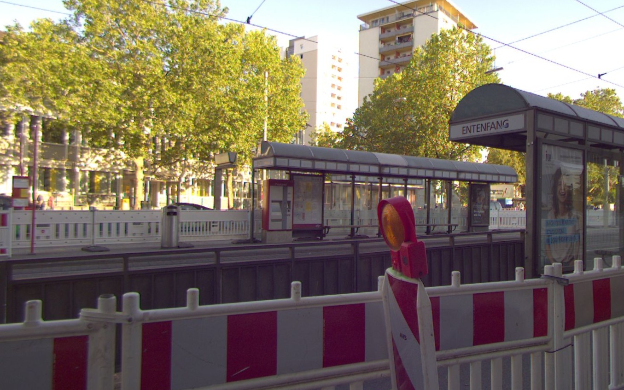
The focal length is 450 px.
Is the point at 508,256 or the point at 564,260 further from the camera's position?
the point at 564,260

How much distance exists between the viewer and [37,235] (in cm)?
1235

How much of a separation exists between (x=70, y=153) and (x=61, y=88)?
35.2ft

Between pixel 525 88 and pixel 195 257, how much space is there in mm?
8361

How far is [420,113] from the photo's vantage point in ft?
144

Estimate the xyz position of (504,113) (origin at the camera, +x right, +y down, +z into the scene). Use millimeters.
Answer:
(2865, -1169, 6464)

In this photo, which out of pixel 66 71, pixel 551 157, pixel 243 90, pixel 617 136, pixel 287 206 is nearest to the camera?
pixel 551 157

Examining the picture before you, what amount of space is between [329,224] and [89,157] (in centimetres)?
3169

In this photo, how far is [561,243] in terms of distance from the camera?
6.45 meters

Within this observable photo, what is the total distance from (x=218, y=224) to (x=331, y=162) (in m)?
4.01

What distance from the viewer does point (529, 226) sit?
20.1 feet

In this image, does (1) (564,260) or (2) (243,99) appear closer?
(1) (564,260)

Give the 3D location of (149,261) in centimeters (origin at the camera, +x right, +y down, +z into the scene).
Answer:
(-363, 145, 1080)

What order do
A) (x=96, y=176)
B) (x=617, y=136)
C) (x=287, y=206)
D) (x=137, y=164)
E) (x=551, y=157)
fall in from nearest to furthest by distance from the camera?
(x=551, y=157) < (x=617, y=136) < (x=287, y=206) < (x=137, y=164) < (x=96, y=176)

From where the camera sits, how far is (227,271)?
9445 mm

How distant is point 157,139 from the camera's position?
1804 inches

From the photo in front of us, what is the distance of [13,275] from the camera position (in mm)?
9534

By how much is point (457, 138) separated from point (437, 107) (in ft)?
118

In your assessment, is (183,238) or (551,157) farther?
(183,238)

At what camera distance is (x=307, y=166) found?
16004 millimetres

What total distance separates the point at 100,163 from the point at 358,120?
25911mm

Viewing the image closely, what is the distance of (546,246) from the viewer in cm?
627

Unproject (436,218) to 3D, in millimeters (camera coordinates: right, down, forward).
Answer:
(5497, 981, 19555)
